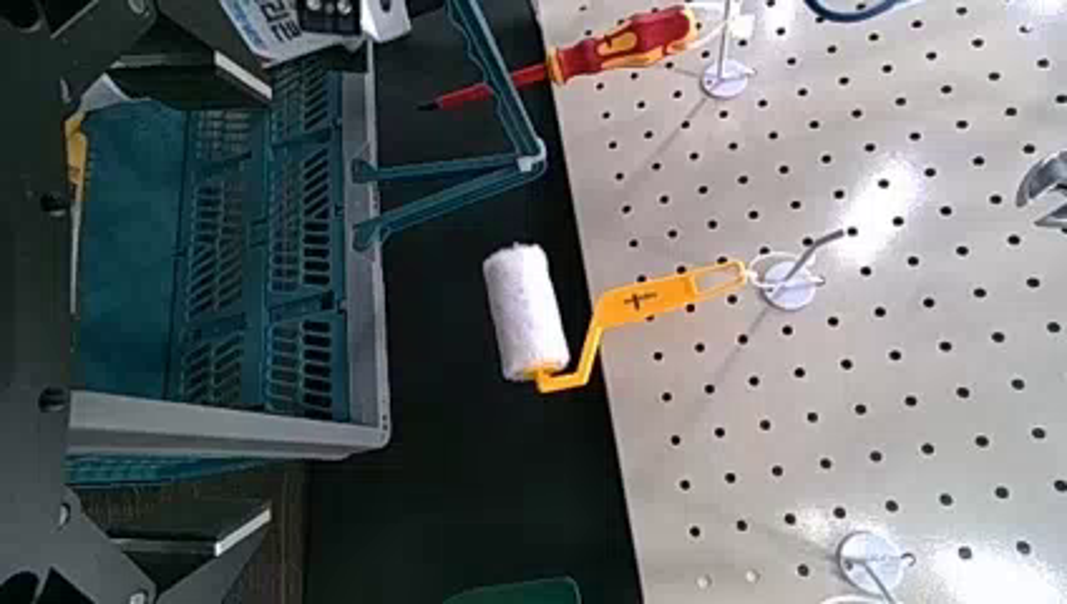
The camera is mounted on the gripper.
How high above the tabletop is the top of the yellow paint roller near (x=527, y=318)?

about 3.8 in

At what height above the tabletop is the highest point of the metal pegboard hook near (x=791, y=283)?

about 1.7 in

